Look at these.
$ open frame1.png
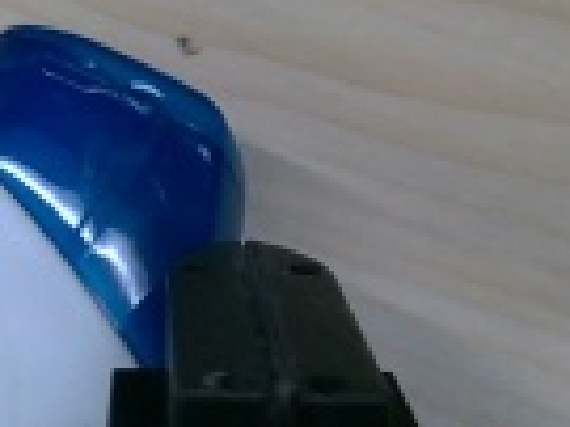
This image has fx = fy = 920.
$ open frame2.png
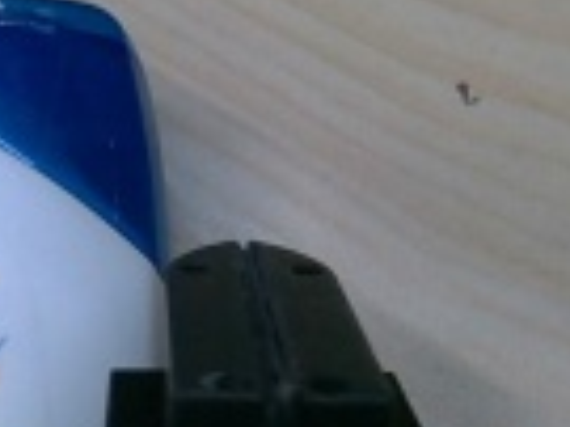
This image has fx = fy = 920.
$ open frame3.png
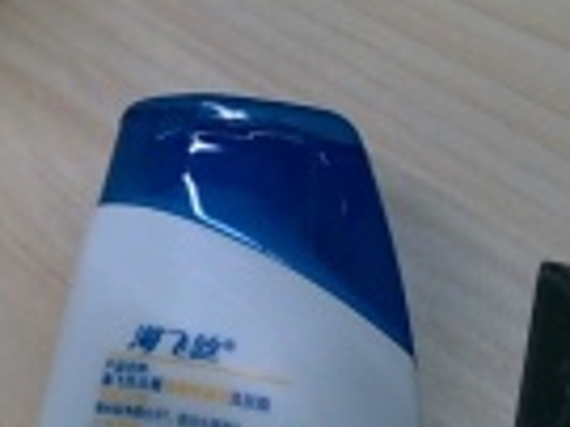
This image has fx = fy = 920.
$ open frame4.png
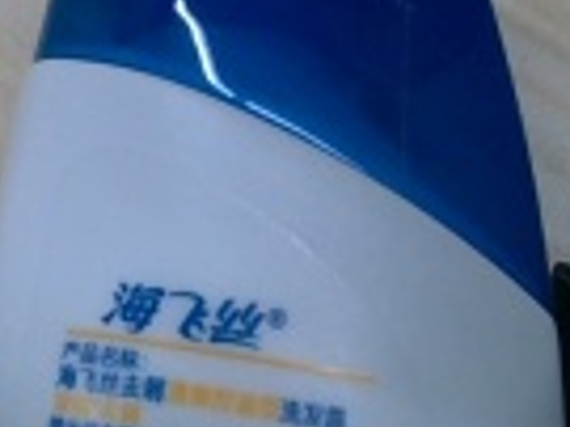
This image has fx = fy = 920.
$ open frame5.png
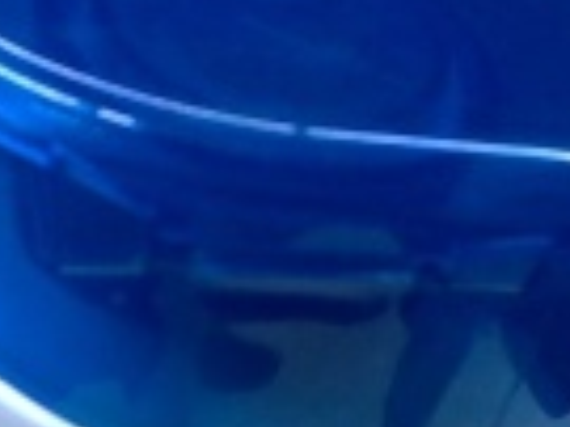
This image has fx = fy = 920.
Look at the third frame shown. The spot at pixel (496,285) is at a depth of 16.8cm.
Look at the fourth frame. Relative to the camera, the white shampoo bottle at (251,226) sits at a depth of 7.7cm.
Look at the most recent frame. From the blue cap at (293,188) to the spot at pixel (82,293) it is 1.4cm.
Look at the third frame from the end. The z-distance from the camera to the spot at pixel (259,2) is 19.6cm.
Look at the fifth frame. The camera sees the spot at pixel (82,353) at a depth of 5.7cm.
